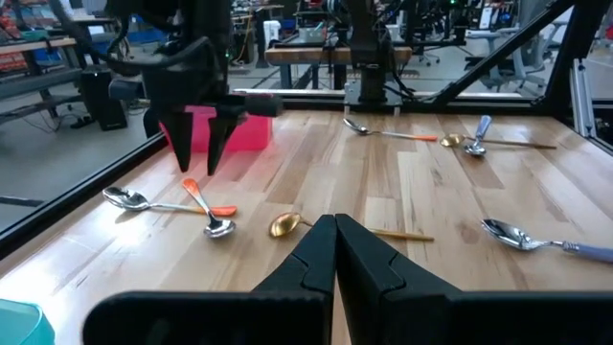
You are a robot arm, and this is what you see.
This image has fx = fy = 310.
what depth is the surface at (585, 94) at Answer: 0.554 m
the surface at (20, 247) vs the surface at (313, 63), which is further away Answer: The surface at (313, 63)
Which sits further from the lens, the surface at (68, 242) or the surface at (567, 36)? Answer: The surface at (567, 36)
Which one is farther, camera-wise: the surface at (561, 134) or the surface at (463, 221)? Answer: The surface at (561, 134)
